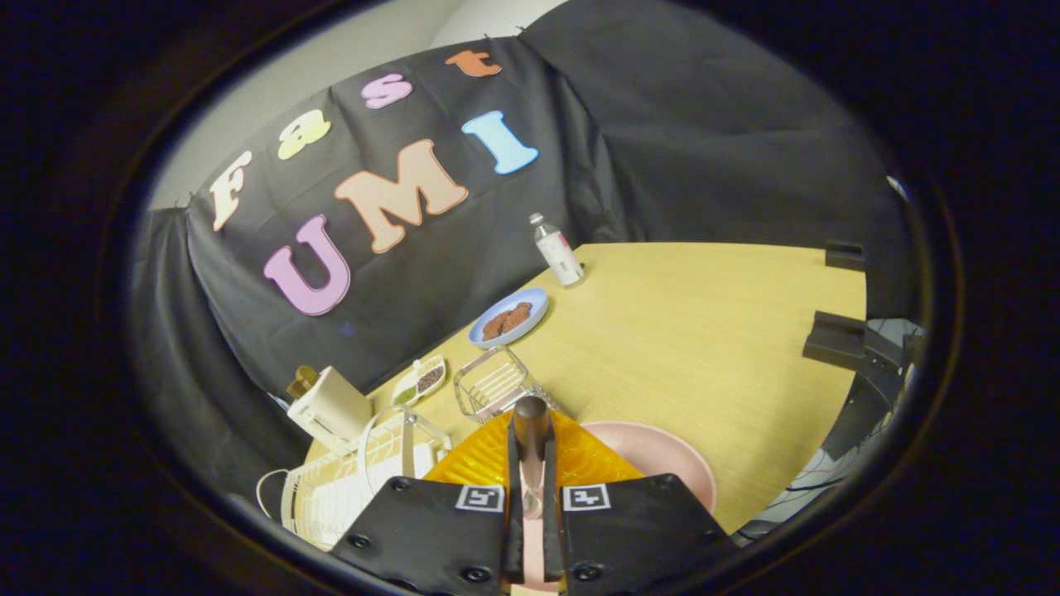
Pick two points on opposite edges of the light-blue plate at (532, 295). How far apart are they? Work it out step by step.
True size ~ 21.4 cm
Edge pixels: (471, 342), (547, 296)
Size in pixels = sqrt((547 - 471)**2 + (342 - 296)**2) = 89 px
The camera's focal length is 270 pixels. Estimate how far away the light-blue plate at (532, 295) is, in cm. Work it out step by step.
Depth = focal length * true size / size in pixels = 270 * 21.4 / 89 = 64.9 cm
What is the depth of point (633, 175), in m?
0.893
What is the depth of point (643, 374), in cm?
29.0
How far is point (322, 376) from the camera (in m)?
0.456
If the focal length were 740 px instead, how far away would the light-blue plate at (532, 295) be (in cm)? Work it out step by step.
Depth = focal length * true size / size in pixels = 740 * 21.4 / 89 = 177.9 cm
